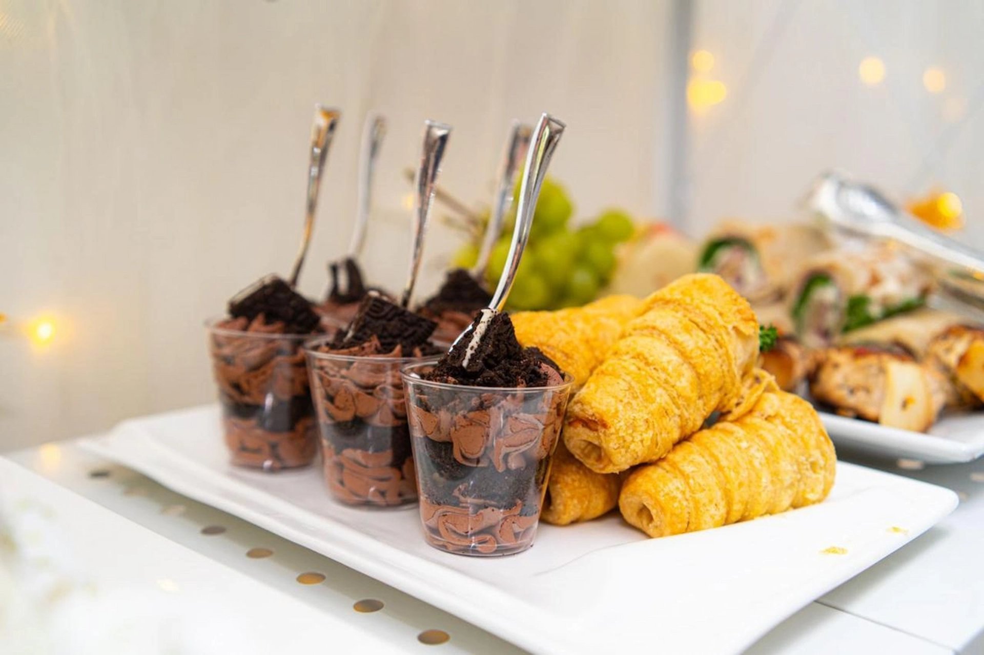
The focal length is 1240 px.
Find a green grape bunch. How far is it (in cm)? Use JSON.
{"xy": [556, 253], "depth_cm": 64.5}
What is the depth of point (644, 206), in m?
0.902
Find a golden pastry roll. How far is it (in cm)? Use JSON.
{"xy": [735, 470], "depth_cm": 39.9}
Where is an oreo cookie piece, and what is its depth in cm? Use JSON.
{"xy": [491, 356], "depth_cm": 37.5}
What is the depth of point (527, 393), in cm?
37.1
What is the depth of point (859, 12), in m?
0.783
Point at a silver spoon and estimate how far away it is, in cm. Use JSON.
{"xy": [524, 223], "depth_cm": 38.9}
